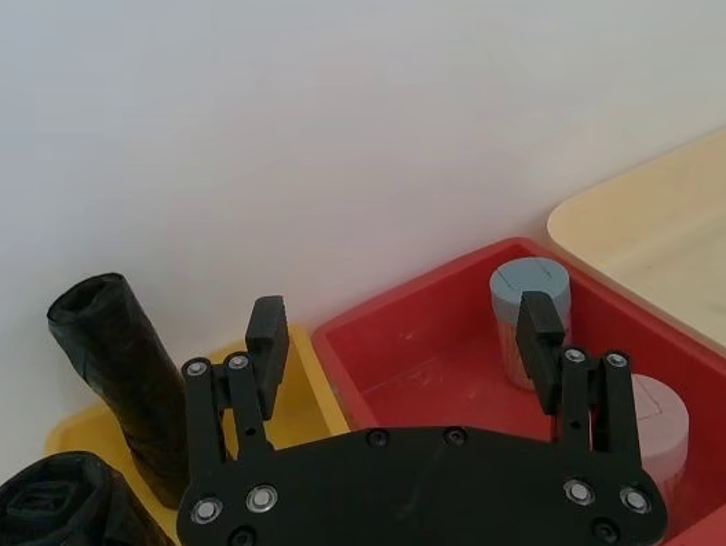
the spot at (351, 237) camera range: 15.0 inches
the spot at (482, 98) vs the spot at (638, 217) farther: The spot at (638, 217)
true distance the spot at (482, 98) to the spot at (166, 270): 9.6 inches
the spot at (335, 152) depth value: 13.9 inches
